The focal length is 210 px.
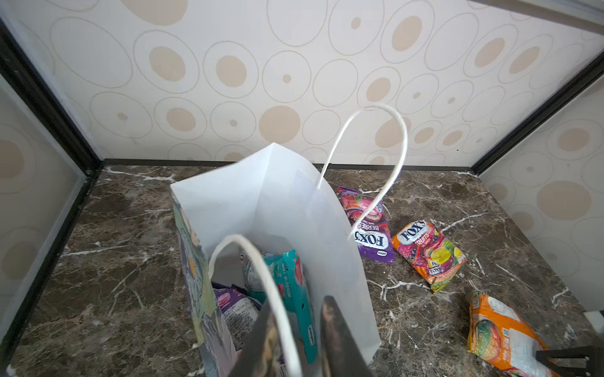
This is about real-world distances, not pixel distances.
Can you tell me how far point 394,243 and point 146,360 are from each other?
0.492m

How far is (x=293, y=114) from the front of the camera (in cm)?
51.5

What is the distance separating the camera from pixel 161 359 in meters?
0.309

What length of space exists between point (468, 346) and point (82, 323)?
2.114 ft

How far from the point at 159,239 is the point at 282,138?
34.9 centimetres

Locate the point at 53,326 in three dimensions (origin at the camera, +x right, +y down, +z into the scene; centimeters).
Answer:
(-35.8, 18.9, 30.6)

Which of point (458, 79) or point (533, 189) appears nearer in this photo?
point (458, 79)

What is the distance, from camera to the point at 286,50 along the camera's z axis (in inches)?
15.90

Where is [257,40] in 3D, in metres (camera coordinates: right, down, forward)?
(-0.077, -0.251, 0.382)

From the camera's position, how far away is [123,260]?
372 millimetres

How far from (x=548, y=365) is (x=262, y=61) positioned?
0.727 m

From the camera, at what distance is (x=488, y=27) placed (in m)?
0.431

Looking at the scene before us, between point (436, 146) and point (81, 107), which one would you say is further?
point (436, 146)

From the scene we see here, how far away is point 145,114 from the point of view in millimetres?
446

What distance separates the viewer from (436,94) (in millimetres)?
538

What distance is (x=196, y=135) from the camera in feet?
1.663
